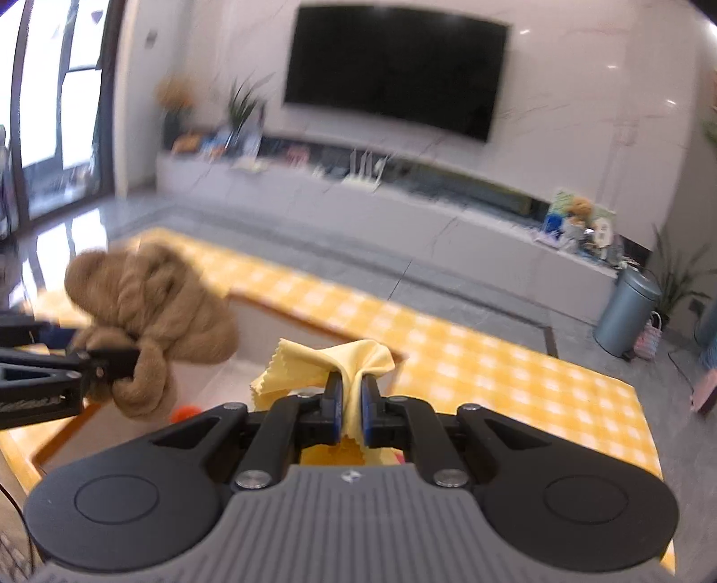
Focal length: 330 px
What distance is the spot at (170, 142) from the camera at? A rough figure will do. Reply in plain English.
=> Roughly 2.0 meters from the viewpoint.
What distance is the spot at (571, 281) from the camera at? A rough figure will do. Reply in plain English.
=> Roughly 1.4 meters from the viewpoint.
What distance is the spot at (545, 126) from the camera at? A rough figure will do. Reply in plain English.
=> Roughly 1.3 meters from the viewpoint.
